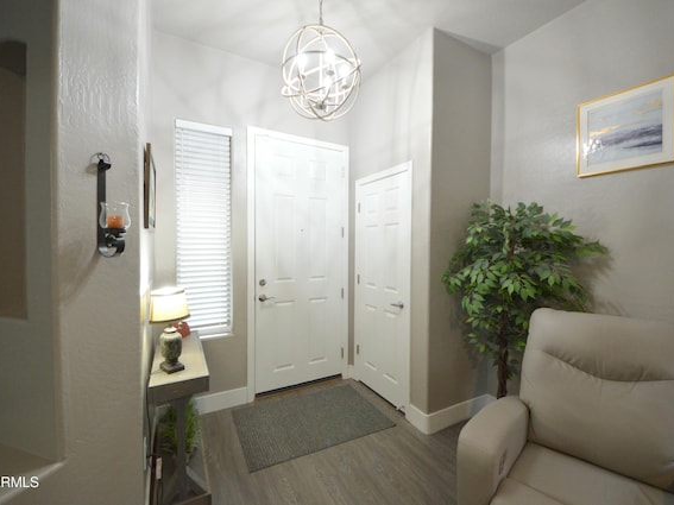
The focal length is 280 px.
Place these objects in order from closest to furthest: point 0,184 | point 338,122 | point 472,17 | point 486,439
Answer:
point 0,184 → point 486,439 → point 472,17 → point 338,122

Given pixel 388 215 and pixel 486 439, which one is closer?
pixel 486 439

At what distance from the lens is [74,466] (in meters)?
0.91

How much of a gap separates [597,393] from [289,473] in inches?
68.9

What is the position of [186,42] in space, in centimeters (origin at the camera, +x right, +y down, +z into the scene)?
(-126, -176, 234)

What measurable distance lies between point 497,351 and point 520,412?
2.77ft

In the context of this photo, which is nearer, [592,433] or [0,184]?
[0,184]

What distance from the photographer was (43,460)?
2.87ft

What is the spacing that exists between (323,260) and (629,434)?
2.33 metres

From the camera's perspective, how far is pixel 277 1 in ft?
6.39

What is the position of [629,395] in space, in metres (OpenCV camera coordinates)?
(1.31, 0.64, 1.27)

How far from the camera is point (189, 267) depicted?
7.89ft

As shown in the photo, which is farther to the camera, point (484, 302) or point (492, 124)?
point (492, 124)

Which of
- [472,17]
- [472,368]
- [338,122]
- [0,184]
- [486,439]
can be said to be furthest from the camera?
[338,122]

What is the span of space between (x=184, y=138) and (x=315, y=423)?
259 centimetres

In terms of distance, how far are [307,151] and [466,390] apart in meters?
2.64

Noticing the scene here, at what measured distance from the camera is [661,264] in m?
1.64

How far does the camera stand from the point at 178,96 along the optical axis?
2.31 meters

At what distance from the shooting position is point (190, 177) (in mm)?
2379

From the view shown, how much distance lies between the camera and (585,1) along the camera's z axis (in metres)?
1.90

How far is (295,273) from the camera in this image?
281cm

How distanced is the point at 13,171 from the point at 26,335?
1.81 feet

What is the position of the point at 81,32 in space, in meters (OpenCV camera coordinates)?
(-0.85, -0.73, 0.93)
